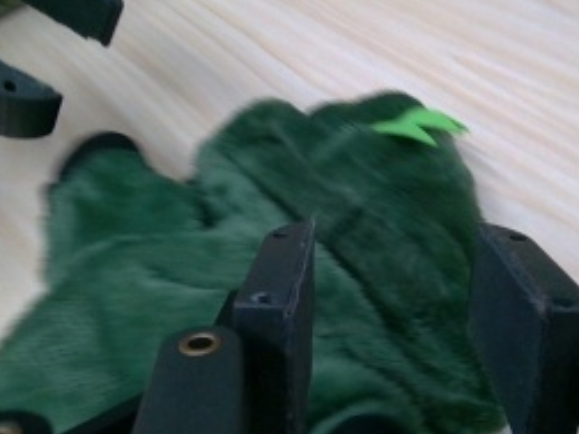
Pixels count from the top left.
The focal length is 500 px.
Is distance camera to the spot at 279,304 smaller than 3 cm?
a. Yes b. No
b
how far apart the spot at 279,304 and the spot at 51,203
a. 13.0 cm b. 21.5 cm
a
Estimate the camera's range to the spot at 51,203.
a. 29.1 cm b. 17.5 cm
b
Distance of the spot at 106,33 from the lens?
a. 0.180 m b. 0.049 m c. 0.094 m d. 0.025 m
a
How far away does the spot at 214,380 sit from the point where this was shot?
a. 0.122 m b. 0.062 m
b
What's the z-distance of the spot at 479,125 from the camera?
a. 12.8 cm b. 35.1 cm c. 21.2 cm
c
